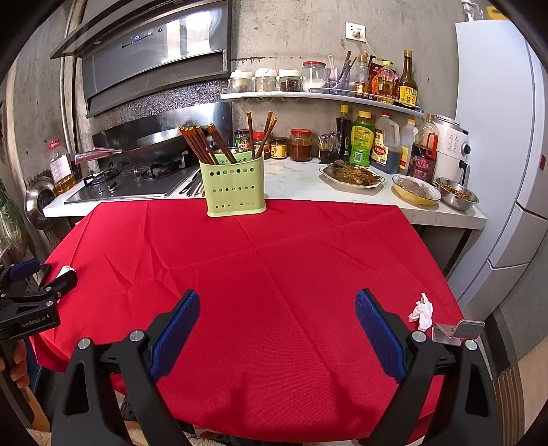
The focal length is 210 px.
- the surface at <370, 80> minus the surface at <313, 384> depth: 41 cm
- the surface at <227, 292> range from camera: 32 cm
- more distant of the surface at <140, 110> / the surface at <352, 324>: the surface at <140, 110>
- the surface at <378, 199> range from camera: 58 cm
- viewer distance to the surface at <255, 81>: 65 cm
